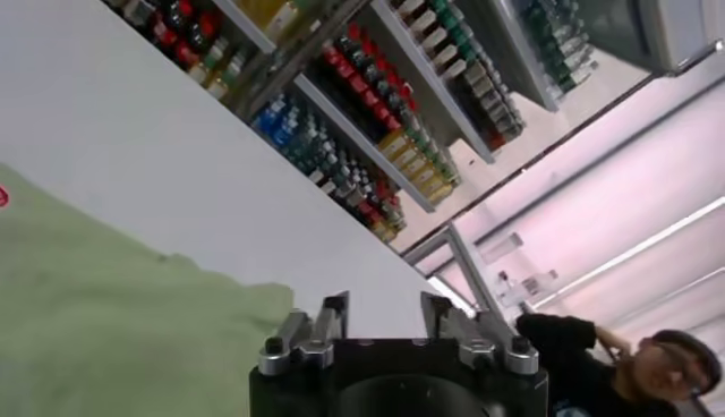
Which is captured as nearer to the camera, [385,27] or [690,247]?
[385,27]

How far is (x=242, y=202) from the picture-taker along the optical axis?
425mm

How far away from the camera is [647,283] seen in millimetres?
3065

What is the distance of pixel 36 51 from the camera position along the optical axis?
11.90 inches

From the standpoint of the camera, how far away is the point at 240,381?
28.3cm

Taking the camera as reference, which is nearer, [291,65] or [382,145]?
[291,65]

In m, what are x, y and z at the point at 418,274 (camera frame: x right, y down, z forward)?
(0.111, 0.131, 0.787)

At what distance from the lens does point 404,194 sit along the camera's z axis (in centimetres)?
210.1

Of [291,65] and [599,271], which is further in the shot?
[599,271]

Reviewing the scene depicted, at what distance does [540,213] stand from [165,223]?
2.813m

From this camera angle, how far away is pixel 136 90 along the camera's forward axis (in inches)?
14.99

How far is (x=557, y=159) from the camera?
98.94 inches

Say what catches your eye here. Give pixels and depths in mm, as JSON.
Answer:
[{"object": "shirt", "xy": [102, 328], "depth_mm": 221}]

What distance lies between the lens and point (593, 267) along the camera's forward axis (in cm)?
298.8

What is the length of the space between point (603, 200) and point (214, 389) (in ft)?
9.991

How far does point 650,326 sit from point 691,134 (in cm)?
180.0

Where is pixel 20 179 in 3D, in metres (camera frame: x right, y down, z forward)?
(-0.218, -0.021, 0.233)
